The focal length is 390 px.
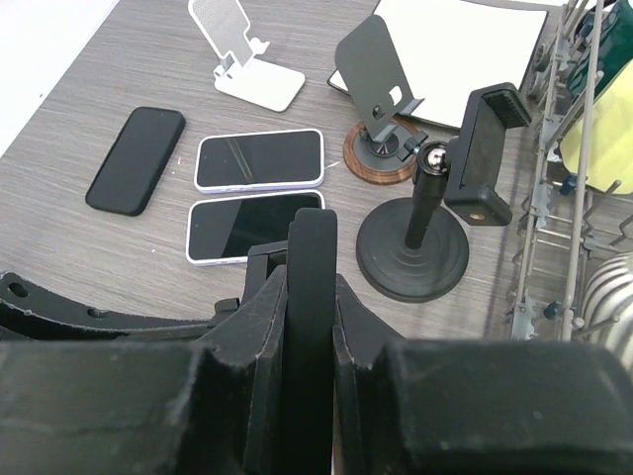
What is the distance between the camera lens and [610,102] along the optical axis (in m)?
0.310

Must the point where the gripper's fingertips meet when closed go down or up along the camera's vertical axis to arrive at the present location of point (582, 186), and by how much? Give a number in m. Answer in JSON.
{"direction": "up", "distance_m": 0.048}

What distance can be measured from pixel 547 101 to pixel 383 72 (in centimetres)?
15.6

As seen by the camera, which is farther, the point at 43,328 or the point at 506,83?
the point at 506,83

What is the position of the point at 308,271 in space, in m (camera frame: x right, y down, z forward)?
(-0.003, 0.009, 0.103)

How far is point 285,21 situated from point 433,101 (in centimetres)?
26.0

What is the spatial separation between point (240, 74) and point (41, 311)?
39.3 cm

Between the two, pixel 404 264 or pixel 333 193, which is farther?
pixel 333 193

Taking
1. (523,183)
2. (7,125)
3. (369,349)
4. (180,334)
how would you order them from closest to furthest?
(369,349) < (180,334) < (523,183) < (7,125)

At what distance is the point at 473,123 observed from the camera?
20.9cm

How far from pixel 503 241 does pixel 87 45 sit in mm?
640

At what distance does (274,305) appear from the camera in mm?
107

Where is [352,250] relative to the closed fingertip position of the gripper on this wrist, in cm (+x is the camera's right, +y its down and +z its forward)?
(3.9, -0.4, 25.5)

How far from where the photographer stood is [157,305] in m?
0.399

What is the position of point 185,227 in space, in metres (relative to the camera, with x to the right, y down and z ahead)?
(-0.148, -0.011, 0.433)

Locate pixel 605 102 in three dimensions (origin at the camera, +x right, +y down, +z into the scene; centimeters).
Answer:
(23.7, -11.1, 31.5)

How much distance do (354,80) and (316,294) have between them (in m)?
0.296

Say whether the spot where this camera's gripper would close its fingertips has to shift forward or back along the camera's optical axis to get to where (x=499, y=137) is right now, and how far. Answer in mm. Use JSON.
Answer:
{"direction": "forward", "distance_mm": 75}

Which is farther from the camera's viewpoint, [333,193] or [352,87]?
[333,193]

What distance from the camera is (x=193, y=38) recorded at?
1.840ft

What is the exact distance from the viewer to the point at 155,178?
18.04 inches

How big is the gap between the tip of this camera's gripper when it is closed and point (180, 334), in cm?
7.4

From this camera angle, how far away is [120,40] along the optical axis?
0.575 metres

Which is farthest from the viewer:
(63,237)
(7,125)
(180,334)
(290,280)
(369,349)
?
(7,125)

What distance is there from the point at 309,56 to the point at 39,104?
15.11 inches

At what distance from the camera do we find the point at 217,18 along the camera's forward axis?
428 mm

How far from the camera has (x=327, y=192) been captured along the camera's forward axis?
434 millimetres
